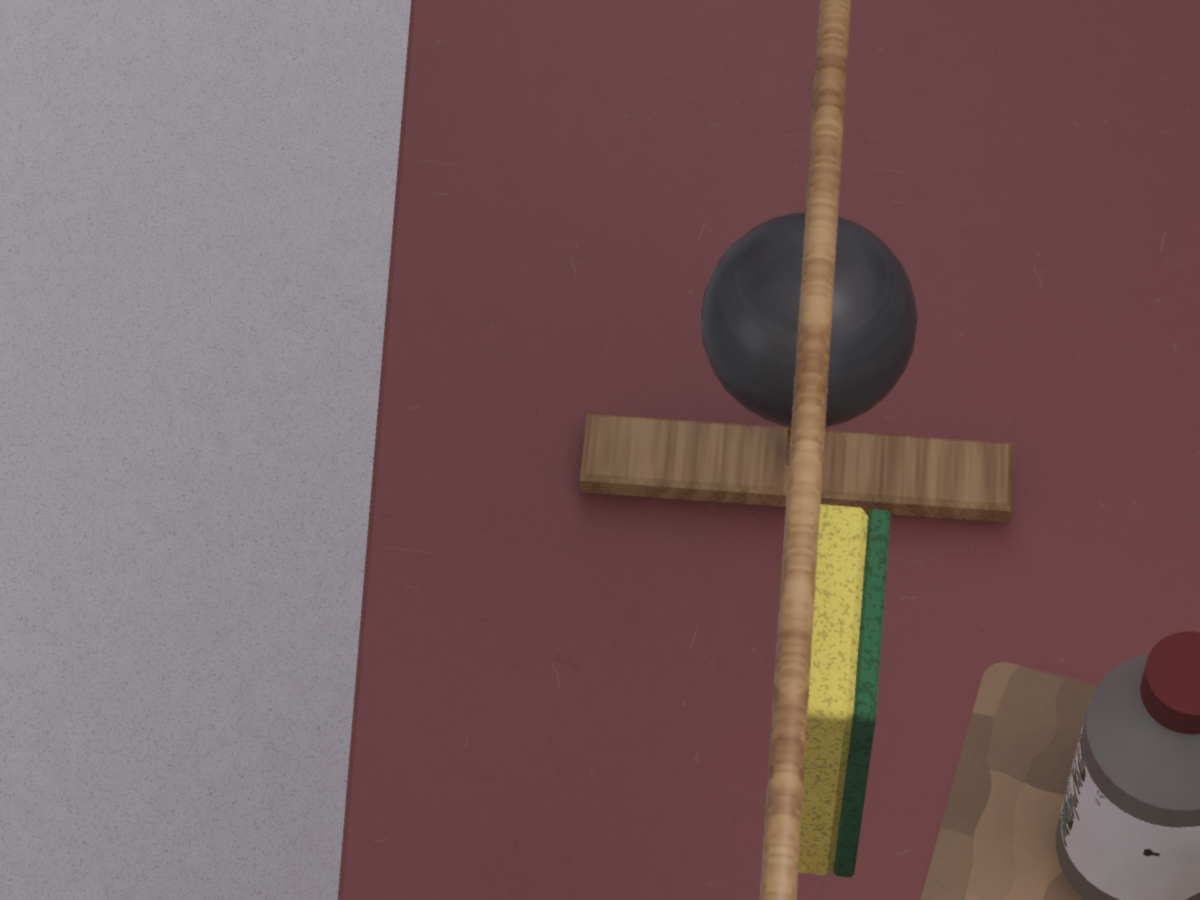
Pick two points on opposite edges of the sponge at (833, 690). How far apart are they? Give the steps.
True size ~ 1.8 cm
Endpoints: (809, 689), (877, 693)
Size in the image = sqrt((877 - 809)**2 + (693 - 689)**2) = 68 px
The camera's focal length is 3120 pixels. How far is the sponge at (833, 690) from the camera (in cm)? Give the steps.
Depth = focal length * true size / size in the image = 3120 * 1.8 / 68 = 82.6 cm
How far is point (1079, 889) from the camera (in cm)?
107.4
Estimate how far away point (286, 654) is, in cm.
200.9
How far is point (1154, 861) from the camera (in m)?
1.030
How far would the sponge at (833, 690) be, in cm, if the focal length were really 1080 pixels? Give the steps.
Depth = focal length * true size / size in the image = 1080 * 1.8 / 68 = 28.6 cm
